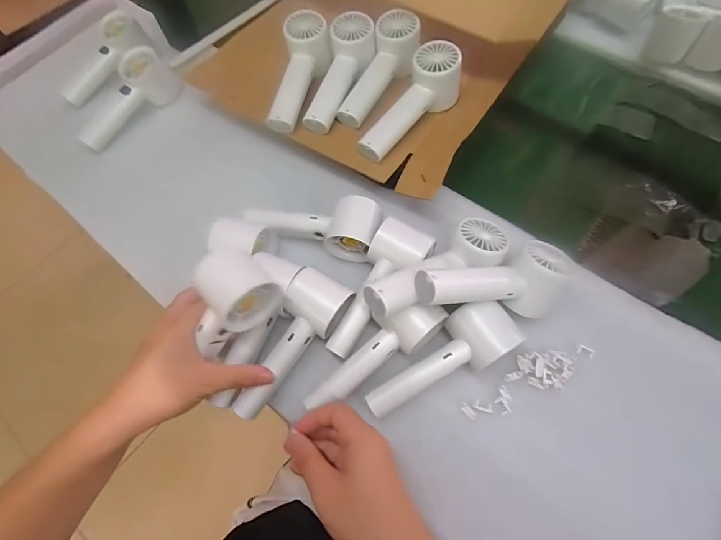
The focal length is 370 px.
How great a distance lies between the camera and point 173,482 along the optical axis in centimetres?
102.0

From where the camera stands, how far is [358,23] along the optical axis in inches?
18.01

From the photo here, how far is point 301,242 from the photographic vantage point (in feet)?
1.409

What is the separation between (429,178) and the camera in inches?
16.35

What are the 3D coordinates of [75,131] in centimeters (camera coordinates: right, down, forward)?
(-41.5, -20.1, 53.2)

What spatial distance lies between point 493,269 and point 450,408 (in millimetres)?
142

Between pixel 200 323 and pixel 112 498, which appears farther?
pixel 112 498

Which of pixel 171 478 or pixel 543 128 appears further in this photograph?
pixel 171 478

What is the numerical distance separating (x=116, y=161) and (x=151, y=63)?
14.9cm

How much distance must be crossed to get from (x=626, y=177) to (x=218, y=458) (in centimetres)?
119.7

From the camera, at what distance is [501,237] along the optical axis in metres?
0.369

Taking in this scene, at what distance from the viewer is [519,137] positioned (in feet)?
1.642

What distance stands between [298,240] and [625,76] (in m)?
0.531

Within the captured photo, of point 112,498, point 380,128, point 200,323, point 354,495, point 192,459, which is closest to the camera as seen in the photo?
point 354,495

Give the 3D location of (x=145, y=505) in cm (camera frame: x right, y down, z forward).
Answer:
(-57.1, 62.5, 96.9)

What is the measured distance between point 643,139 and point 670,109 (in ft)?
0.256

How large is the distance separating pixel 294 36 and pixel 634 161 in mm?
460

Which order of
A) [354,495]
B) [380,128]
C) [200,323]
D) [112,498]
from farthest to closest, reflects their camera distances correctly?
1. [112,498]
2. [380,128]
3. [200,323]
4. [354,495]

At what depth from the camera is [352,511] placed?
25.8 centimetres

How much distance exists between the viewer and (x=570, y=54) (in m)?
0.547

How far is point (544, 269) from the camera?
34.1 centimetres

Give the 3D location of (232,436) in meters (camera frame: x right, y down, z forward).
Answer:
(-0.391, 0.509, 1.120)

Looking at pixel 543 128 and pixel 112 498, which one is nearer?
pixel 543 128
